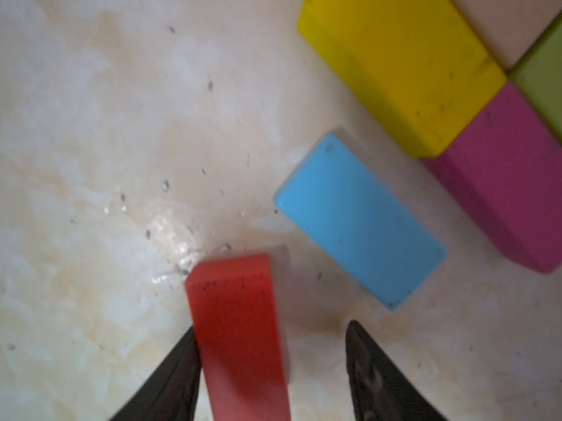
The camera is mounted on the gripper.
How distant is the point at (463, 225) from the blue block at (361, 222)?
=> about 51 mm
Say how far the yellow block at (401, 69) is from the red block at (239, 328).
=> about 93 mm
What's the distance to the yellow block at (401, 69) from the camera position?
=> about 72 mm
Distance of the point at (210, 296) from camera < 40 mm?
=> no
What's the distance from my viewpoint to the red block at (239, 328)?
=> about 82 mm
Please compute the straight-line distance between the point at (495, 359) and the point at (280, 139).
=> about 132 mm
